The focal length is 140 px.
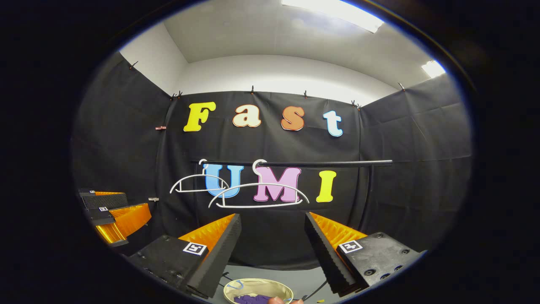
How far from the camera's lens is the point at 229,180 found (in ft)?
3.166

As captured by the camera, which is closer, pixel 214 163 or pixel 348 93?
pixel 214 163

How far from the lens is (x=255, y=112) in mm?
1081

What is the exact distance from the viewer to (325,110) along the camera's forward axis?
1179 millimetres

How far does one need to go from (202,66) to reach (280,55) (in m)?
1.272

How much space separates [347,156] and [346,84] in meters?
1.437

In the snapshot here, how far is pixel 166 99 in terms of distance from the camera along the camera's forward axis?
3.041 ft

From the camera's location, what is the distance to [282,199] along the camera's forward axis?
979mm

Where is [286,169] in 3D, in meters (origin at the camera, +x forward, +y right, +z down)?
(1.017, 0.116, 0.120)

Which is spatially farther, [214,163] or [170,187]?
[170,187]

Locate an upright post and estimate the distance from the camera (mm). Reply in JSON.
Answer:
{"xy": [368, 198], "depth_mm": 266}

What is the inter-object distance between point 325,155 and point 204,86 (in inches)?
62.08

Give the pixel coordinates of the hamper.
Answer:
(270, 287)

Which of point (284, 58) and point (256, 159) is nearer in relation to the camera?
point (256, 159)

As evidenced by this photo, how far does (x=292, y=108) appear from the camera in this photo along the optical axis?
113.5cm

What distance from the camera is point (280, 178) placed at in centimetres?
100.3

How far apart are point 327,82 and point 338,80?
0.284m

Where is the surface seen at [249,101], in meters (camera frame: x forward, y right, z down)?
(1.097, -0.192, -0.544)

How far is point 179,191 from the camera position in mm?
524
